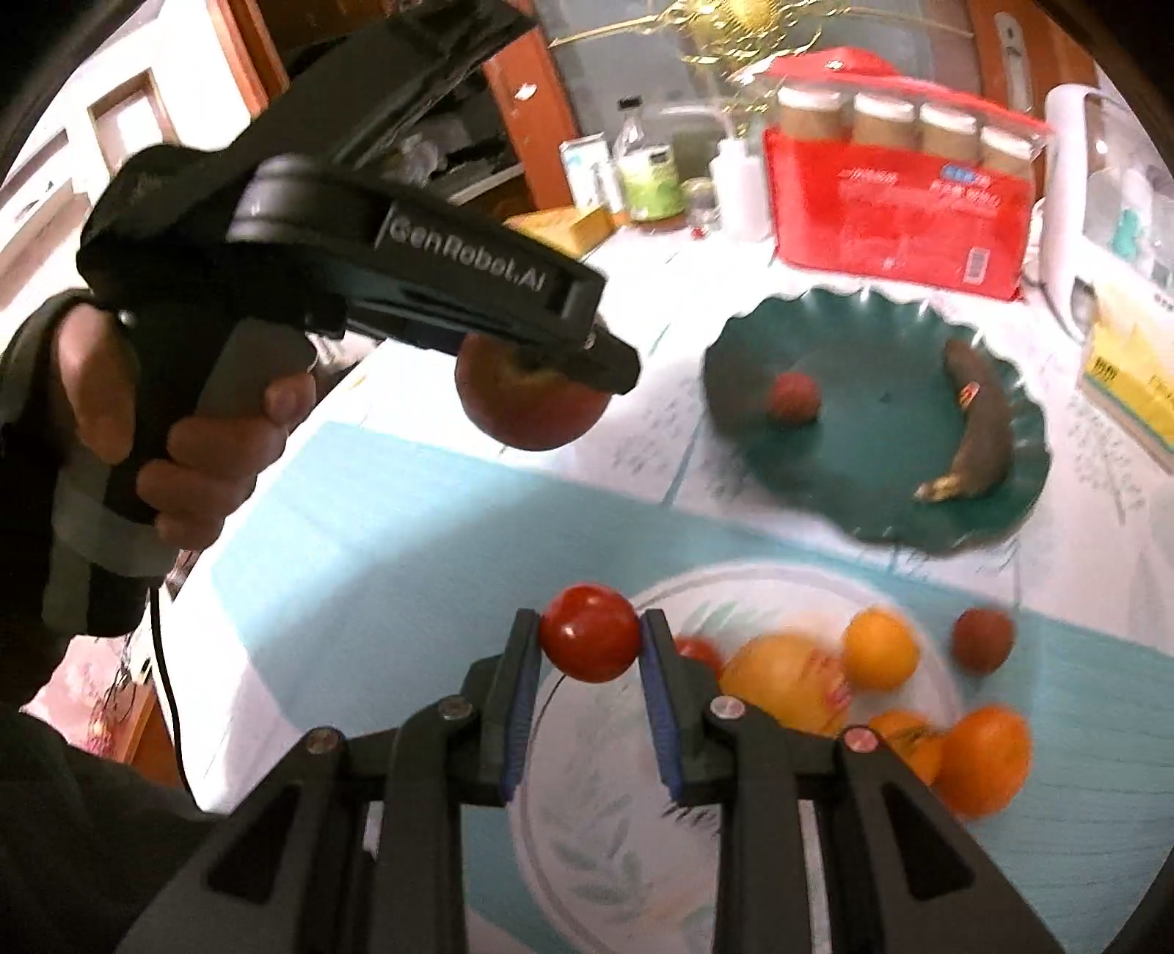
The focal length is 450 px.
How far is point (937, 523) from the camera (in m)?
0.176
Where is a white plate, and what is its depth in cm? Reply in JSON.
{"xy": [581, 843], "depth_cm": 15.0}
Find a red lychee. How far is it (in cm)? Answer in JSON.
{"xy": [792, 398], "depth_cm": 23.6}
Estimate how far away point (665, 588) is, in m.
0.216
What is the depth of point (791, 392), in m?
0.236
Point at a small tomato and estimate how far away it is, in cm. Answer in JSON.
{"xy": [589, 643], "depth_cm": 10.8}
